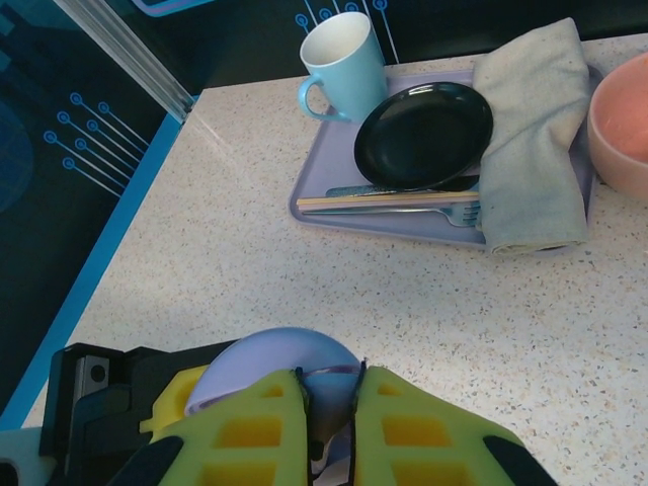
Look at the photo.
Measured side to side, is the black plate larger than 20 cm? Write 1 for yes and 0 for no. -> 0
What's the distance from my viewpoint to the pink bowl? No need to be exact. Tell me briefly. -> 33 cm, roughly.
Depth of the cloth from the viewer? No need to be exact. Tell me briefly. -> 39 cm, roughly.
What distance separates the lavender tray from the camera? No need to be exact. Tell me briefly. -> Depth: 49 cm.
Range to the pale blue cup? No need to be exact. Tell me briefly. -> Roughly 41 cm.
